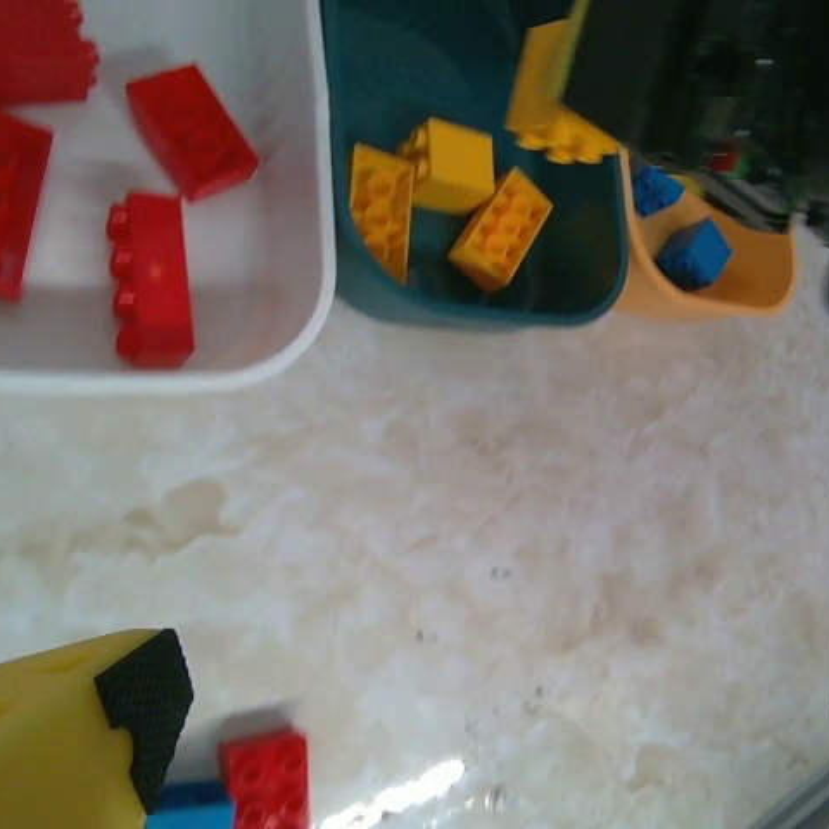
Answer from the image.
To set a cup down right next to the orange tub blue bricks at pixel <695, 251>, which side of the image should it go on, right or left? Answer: right
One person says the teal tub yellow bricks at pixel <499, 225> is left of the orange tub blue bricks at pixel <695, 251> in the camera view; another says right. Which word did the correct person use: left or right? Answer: left
